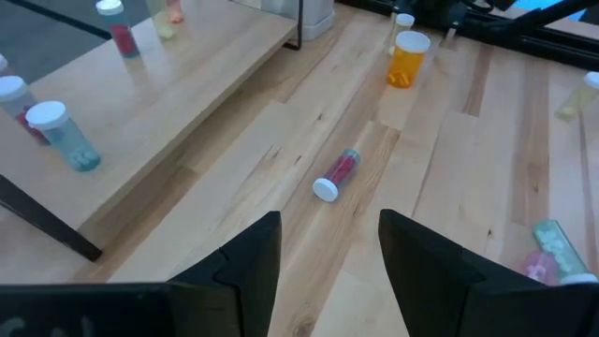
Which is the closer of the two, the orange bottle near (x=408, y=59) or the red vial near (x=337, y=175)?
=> The red vial is closer to the camera.
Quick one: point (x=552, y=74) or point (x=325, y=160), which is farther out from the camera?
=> I'd go with point (x=552, y=74).
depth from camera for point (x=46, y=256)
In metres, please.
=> Somewhere near 0.270m.
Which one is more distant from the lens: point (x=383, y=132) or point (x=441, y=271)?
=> I'd go with point (x=383, y=132).
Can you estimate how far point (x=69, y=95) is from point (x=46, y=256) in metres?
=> It's about 0.178m.
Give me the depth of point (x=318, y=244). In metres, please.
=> Estimated at 0.291m.
